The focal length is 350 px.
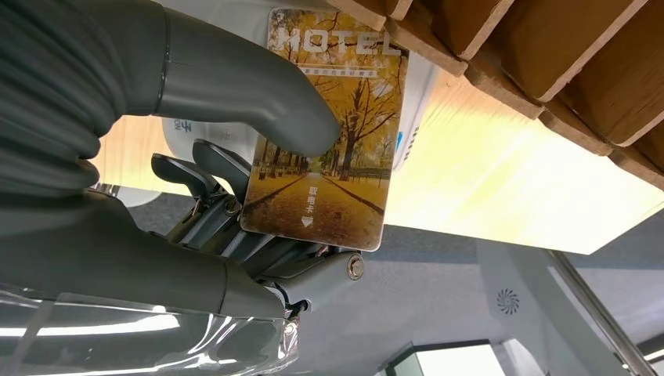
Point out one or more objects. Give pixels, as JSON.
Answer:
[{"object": "hotel room key", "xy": [352, 176]}]

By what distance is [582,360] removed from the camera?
105.7 cm
